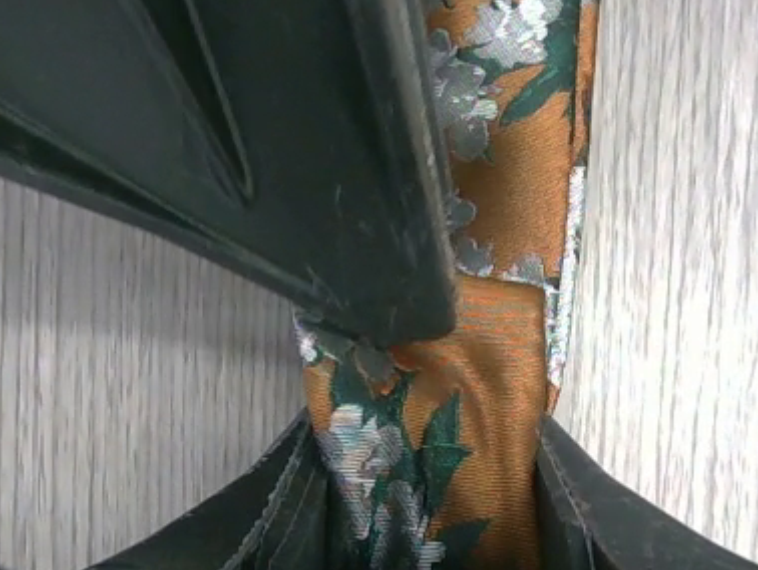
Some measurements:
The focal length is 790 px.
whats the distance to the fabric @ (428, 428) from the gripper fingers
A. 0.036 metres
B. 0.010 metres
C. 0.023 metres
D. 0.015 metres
A
